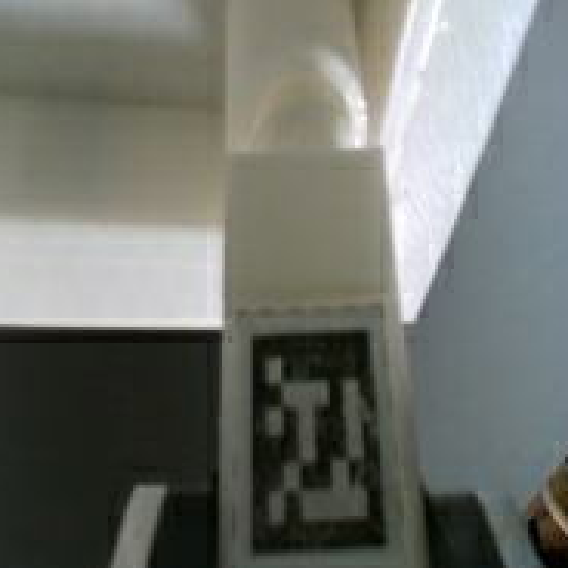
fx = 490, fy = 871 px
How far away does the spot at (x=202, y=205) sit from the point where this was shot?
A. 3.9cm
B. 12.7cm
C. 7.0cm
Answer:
B
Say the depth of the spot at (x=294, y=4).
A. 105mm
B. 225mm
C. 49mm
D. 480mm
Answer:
A
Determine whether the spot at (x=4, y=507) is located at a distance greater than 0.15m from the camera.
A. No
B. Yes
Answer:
B
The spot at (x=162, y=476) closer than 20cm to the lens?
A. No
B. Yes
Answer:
A
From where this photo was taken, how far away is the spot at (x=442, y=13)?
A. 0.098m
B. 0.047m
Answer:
A
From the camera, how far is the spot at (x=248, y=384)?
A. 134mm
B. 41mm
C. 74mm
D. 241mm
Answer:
C
